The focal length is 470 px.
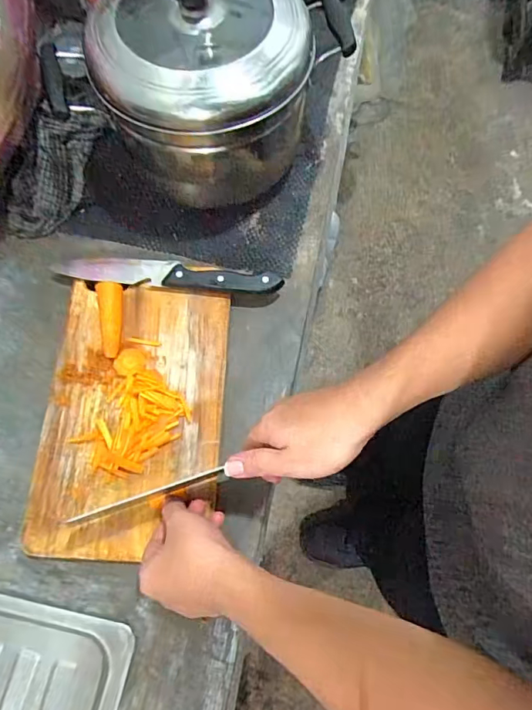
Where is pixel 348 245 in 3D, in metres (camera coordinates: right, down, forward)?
(0.265, -0.349, 1.509)

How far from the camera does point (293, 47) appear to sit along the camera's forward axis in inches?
18.90

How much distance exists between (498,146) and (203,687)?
1854mm

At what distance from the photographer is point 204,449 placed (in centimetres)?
48.1

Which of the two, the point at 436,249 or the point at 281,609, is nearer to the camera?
the point at 281,609

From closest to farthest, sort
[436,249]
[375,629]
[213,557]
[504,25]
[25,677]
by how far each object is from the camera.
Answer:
[375,629] → [213,557] → [25,677] → [436,249] → [504,25]

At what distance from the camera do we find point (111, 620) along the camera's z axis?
17.18 inches

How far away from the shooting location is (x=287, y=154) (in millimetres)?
599

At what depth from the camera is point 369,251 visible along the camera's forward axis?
1501 millimetres

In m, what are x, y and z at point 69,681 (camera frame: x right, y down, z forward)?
(-0.176, 0.292, 0.421)

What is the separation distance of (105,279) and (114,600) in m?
0.33

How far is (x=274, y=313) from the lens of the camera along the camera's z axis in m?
0.54

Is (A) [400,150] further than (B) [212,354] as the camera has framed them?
Yes

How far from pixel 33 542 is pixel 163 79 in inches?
17.64

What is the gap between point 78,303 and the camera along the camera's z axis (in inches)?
20.99

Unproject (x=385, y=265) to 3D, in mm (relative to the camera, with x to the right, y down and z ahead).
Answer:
(374, -280, 1480)

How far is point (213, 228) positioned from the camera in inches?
22.78

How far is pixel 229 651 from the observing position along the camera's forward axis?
1.409 ft

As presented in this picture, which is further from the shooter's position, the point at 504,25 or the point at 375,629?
the point at 504,25

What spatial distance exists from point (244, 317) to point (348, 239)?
1065 mm

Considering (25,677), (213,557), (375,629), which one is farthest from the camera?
(25,677)

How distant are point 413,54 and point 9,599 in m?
1.98

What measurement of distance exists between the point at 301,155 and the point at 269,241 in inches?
5.14
